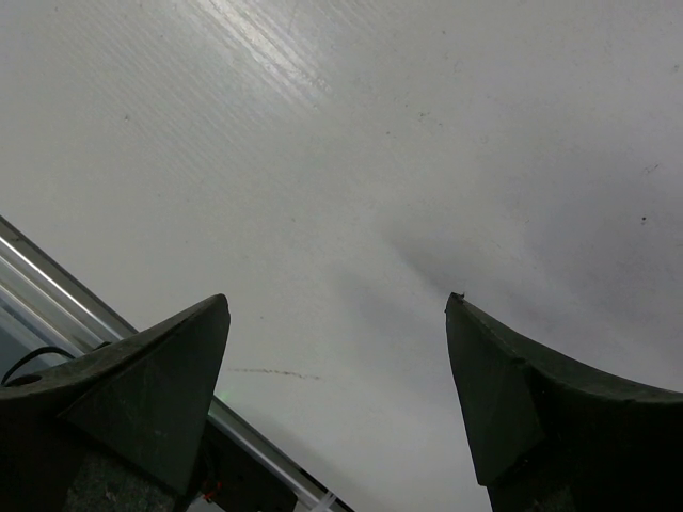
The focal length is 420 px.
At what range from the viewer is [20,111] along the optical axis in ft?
0.815

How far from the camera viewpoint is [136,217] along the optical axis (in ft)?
0.850

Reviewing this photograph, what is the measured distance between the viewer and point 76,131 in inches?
9.59

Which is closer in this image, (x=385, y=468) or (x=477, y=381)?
(x=477, y=381)

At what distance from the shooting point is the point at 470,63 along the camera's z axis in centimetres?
17.4

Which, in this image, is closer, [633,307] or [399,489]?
[633,307]

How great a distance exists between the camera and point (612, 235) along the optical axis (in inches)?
7.38

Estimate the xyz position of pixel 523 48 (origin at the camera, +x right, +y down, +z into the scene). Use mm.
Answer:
(69, -82, 166)

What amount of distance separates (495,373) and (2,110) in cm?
31.1

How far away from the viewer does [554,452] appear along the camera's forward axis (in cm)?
6.9

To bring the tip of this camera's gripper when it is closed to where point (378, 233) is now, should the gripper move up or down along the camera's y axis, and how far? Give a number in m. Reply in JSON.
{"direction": "up", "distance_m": 0.029}

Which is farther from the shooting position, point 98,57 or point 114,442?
point 98,57

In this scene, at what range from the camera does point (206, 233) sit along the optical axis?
24.9 cm

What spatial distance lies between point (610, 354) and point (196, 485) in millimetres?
295

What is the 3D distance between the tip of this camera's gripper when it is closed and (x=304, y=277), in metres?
0.097

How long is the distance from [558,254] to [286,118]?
146mm

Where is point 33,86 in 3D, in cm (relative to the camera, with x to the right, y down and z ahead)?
(-18.2, -9.6, 23.9)

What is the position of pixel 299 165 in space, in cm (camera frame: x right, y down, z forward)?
(-2.6, -4.5, 21.5)

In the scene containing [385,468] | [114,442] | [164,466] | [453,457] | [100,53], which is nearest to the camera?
[114,442]

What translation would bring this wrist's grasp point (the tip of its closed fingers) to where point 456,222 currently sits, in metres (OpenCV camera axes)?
(0.057, -0.034, 0.056)

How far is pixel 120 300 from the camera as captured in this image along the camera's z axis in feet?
0.973

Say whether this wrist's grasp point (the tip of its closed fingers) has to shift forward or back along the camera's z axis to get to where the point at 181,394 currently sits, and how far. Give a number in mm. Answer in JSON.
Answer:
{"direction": "back", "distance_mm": 39}

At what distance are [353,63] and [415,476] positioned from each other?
0.266m

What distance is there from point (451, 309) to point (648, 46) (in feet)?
0.408

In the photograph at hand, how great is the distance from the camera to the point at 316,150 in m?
0.209

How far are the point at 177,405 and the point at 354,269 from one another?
13.6 cm

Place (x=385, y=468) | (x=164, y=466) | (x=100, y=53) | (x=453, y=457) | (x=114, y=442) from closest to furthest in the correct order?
(x=114, y=442) < (x=164, y=466) < (x=100, y=53) < (x=453, y=457) < (x=385, y=468)
